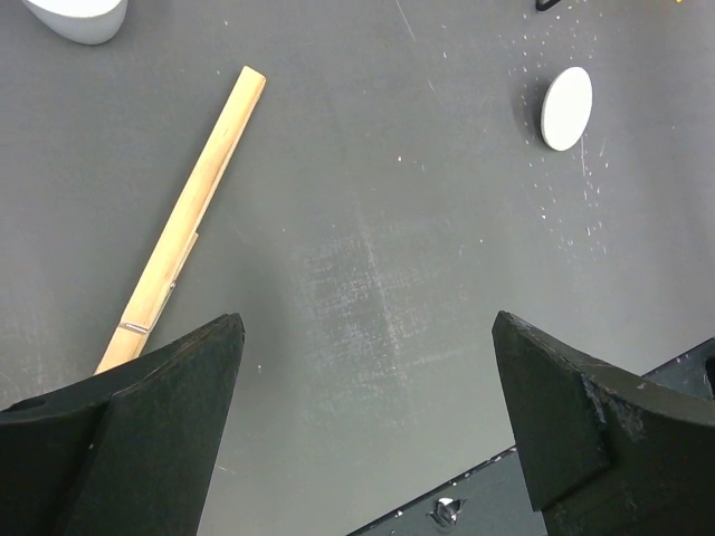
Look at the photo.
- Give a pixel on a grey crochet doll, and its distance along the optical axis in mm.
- I don't see the grey crochet doll anywhere in the frame.
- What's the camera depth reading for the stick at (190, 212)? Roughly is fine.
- 201 mm
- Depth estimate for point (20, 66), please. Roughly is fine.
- 193 mm
